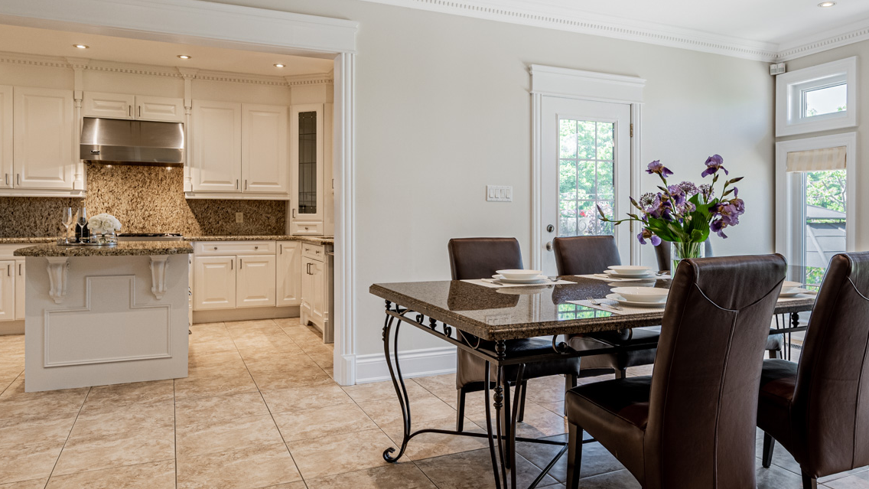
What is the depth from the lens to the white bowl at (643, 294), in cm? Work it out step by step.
Opposite edges: (612, 292), (668, 295)
Actual size parallel to the image plane ≈ 18.5 cm
Apparent size = sqrt((668 - 612)^2 + (295 - 292)^2) = 56 px
Focal length ≈ 640 px
Depth = focal length * actual size / apparent size = 640 * 18.5 / 56 = 211.4 cm
